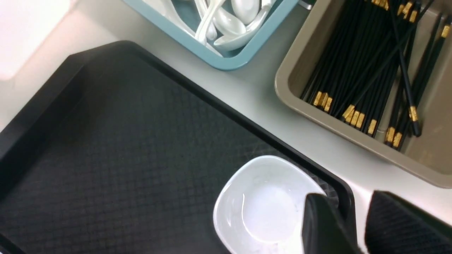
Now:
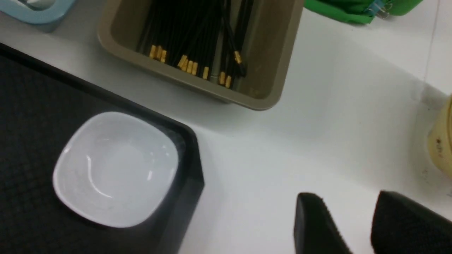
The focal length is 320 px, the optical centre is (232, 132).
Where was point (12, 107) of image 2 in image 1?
[188, 135]
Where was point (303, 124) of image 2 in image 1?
out of view
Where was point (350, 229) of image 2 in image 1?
out of view
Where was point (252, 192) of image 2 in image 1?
out of view
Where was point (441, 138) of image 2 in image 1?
out of view
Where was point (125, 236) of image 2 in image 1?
out of view
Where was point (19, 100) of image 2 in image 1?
[194, 130]
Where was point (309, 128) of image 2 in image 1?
out of view
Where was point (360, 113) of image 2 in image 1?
out of view
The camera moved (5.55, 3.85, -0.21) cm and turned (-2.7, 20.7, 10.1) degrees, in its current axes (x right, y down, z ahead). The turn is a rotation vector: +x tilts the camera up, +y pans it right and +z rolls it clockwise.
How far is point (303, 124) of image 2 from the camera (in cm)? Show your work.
Same point in image 1: out of view, so can't triangulate
Estimated depth ~ 50.6 cm
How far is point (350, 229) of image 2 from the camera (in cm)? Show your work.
Same point in image 1: out of view, so can't triangulate
Estimated depth ~ 48.6 cm
